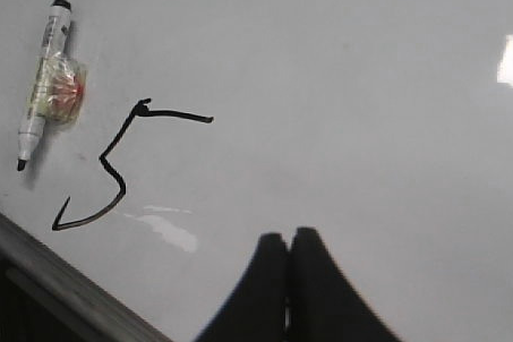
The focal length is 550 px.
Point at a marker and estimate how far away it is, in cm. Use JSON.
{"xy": [60, 9], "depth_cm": 41.1}
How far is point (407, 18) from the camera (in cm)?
32.8
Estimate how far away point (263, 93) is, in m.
0.356
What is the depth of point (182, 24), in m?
0.394
